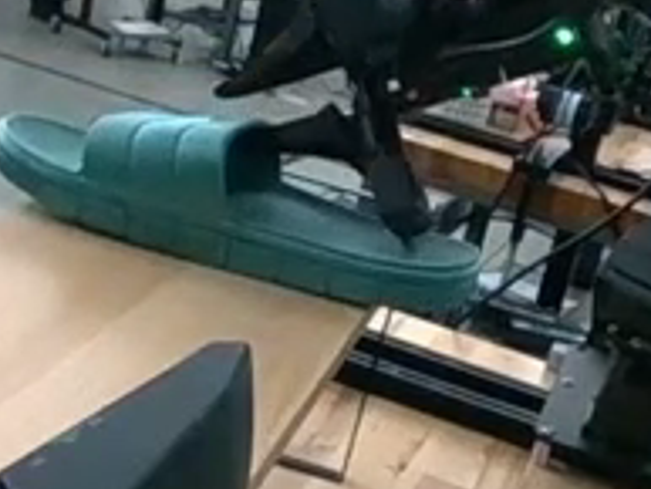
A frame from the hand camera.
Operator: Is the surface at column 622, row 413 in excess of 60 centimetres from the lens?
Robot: Yes
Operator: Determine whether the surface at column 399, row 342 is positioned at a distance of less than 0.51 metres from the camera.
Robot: No
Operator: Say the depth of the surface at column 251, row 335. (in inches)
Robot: 19.7 inches
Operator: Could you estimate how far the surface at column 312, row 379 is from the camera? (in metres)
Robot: 0.473 metres
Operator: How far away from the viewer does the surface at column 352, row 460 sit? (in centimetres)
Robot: 72.7 centimetres
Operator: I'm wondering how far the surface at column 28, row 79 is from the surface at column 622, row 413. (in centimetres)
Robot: 425.8 centimetres
